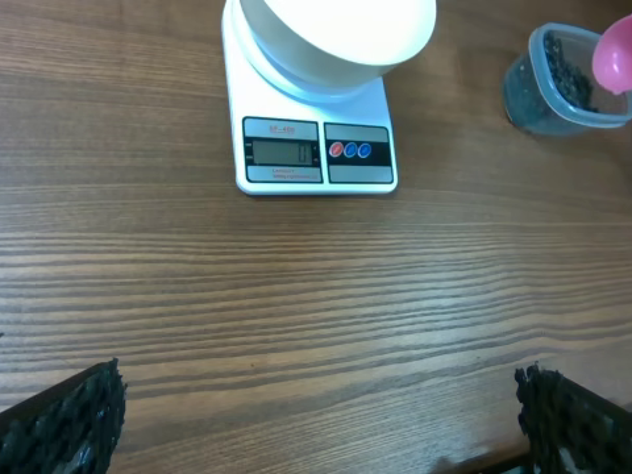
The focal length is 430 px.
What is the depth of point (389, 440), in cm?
35.7
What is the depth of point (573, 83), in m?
0.52
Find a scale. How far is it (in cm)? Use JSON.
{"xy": [311, 131], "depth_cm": 37.0}
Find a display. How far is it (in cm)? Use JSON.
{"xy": [275, 152], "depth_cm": 35.5}
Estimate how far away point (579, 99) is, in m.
0.54
